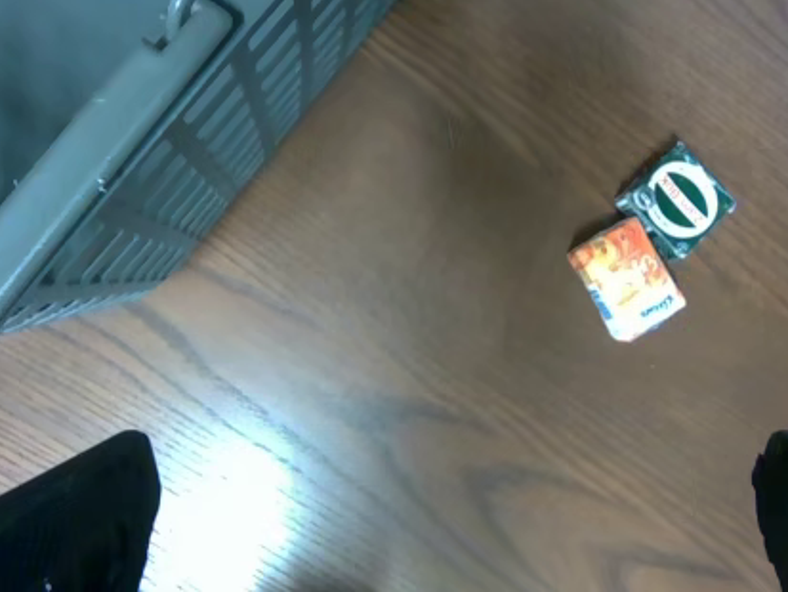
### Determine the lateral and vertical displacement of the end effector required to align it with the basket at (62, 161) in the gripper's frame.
left: 10.2 centimeters; up: 2.1 centimeters

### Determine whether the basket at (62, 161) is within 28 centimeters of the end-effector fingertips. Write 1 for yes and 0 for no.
1

